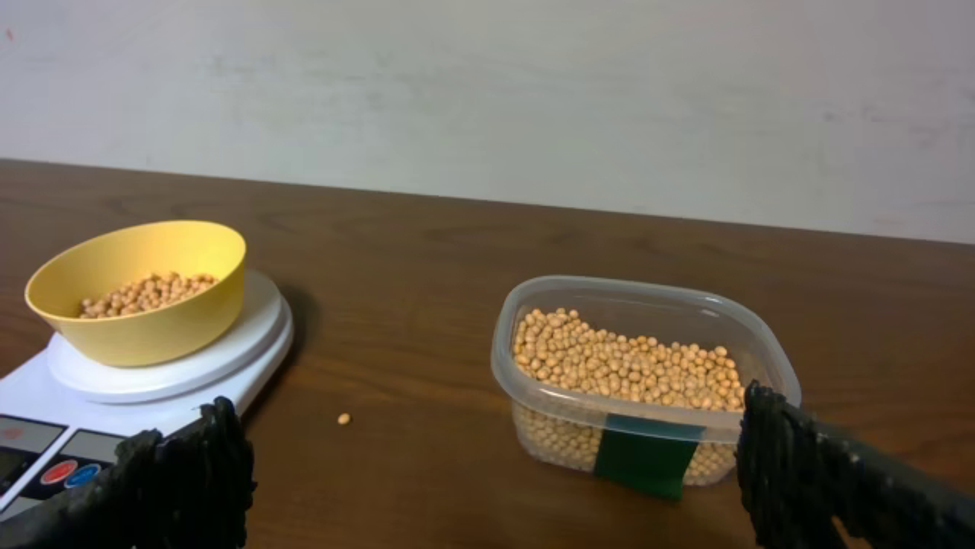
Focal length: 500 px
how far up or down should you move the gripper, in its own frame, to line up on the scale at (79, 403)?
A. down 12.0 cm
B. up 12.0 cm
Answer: A
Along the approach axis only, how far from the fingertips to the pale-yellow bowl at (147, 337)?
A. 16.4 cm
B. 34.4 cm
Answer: A
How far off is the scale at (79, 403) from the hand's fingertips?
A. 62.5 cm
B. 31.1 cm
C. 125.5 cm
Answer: B
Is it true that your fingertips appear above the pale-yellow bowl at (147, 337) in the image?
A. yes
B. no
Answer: B
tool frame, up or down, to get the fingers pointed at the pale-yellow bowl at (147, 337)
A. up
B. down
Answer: B
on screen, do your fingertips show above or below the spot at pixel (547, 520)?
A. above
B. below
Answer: A
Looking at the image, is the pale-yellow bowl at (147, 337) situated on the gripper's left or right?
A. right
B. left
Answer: B
